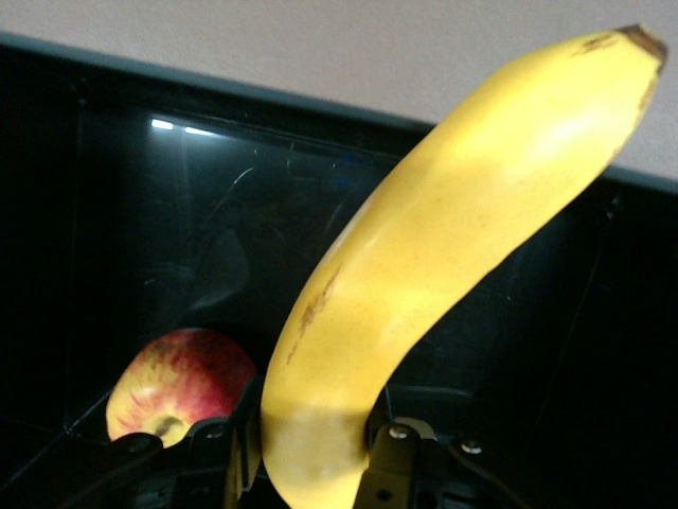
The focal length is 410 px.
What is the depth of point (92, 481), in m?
0.095
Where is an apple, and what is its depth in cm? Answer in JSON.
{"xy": [189, 376], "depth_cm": 18.9}
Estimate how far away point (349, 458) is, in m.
0.126
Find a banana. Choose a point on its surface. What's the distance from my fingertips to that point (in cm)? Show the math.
Where the fingertips would meet: at (316, 414), depth ~ 16.4 cm
Banana: at (540, 129), depth ~ 8.8 cm
Ahead = object depth - fingertip depth = 8.8 - 16.4 = -7.6 cm
Right of the fingertips ~ 5.3 cm
Down from the fingertips ~ -9.0 cm
Total distance = sqrt(ahead**2 + right**2 + down**2) = sqrt((-7.6)**2 + 5.3**2 + (-9.0)**2) = 12.9 cm
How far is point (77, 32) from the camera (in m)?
0.213
